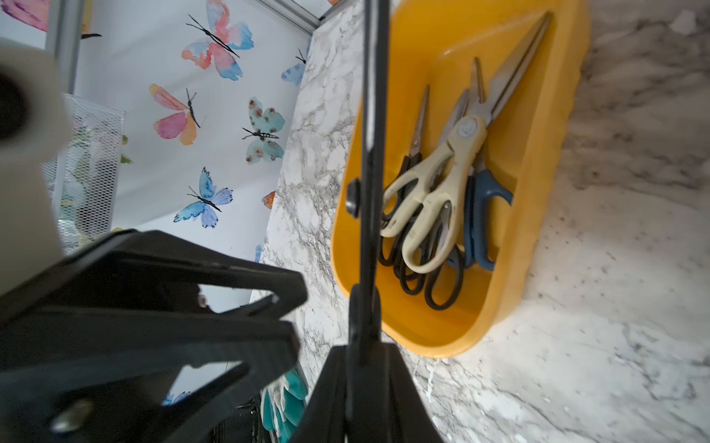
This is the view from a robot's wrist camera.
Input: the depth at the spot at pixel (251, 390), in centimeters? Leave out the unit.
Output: 9.2
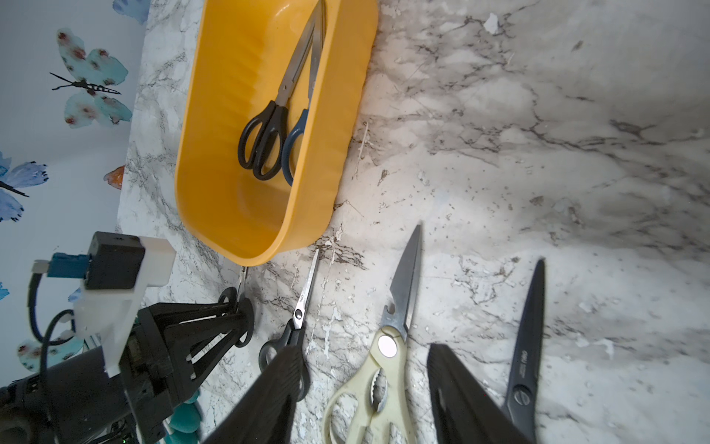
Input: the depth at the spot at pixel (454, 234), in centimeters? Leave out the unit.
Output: 17.5
